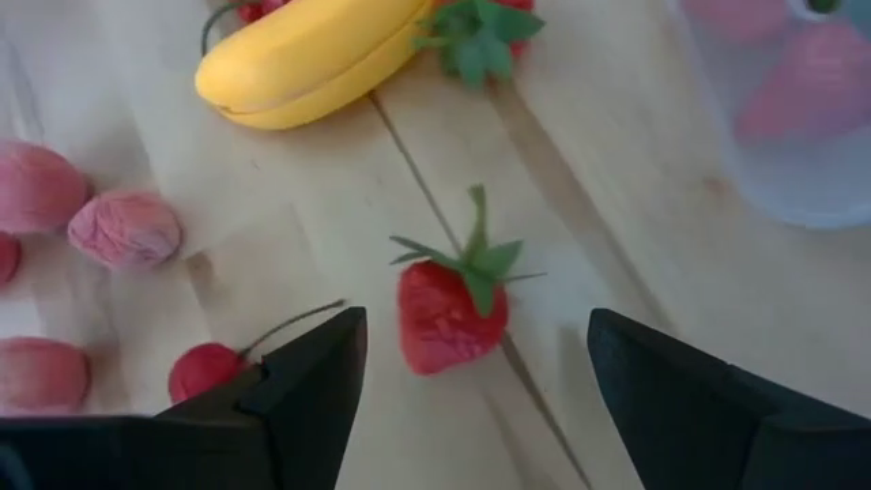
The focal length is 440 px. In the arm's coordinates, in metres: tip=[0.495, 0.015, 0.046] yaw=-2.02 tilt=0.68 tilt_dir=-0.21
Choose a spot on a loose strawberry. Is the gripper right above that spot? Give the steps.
Loose strawberry: at (452, 308)
Where the gripper would land: (481, 328)
Offset right in the picture ≈ -0.007 m
Offset up in the picture ≈ 0.005 m
Picture right, in the arm's axes = (cos(yaw), sin(yaw)) = (cos(-2.02), sin(-2.02)) = (-0.434, -0.901)
Picture up, in the arm's axes = (-sin(yaw), cos(yaw)) = (0.901, -0.434)
Move = offset right × picture right + offset up × picture up = -0.007 × (-0.434, -0.901) + 0.005 × (0.901, -0.434) = (0.008, 0.004) m
Target = tip + move = (0.495, 0.015) + (0.008, 0.004) = (0.503, 0.019) m
Distance to move = √(0.008² + 0.004²) = 0.009 m
Lined up (within 0.02 m)? 0.009 < 0.02, so yes
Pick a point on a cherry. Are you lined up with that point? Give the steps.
Cherry: at (207, 369)
Where the gripper would land: (481, 328)
Offset right in the picture ≈ -0.078 m
Offset up in the picture ≈ -0.010 m
Picture right, in the arm's axes = (cos(yaw), sin(yaw)) = (cos(-2.02), sin(-2.02)) = (-0.434, -0.901)
Picture up, in the arm's axes = (-sin(yaw), cos(yaw)) = (0.901, -0.434)
Move = offset right × picture right + offset up × picture up = -0.078 × (-0.434, -0.901) + (-0.010) × (0.901, -0.434) = (0.025, 0.075) m
Target = tip + move = (0.495, 0.015) + (0.025, 0.075) = (0.520, 0.090) m
Distance to move = √(0.025² + 0.075²) = 0.079 m
Lined up (within 0.02 m)? 0.079 ≥ 0.02, so no
